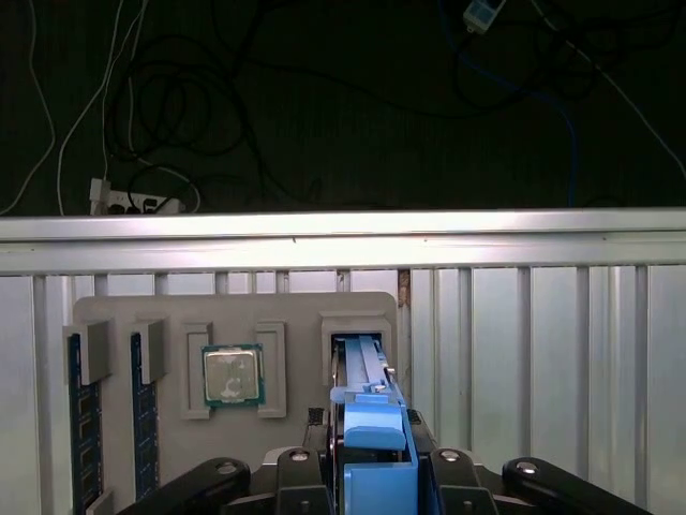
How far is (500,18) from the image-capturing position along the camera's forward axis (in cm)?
110.4

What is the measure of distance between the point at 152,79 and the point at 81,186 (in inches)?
13.32

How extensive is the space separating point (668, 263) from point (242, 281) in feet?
0.935

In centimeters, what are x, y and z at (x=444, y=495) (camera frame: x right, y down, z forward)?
(2.2, 5.2, 9.3)

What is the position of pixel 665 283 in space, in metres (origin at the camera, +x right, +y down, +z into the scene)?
(0.217, 0.014, 0.283)

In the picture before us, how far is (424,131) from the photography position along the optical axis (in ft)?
3.649

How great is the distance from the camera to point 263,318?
269mm

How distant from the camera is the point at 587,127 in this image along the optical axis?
44.12 inches

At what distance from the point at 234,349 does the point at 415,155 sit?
953mm

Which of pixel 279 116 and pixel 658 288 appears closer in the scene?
pixel 658 288

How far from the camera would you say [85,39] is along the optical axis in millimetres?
1108

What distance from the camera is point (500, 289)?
0.925 ft

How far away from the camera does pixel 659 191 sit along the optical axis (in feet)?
3.714

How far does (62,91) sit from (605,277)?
132.4 centimetres

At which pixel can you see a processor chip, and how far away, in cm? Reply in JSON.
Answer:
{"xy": [233, 377], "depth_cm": 25.9}

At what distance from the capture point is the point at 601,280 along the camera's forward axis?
0.926 ft

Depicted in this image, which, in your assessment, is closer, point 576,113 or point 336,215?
point 336,215

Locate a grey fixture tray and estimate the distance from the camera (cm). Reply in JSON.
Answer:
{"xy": [289, 311], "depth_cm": 27.1}

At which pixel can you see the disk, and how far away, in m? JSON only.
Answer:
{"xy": [370, 424], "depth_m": 0.127}
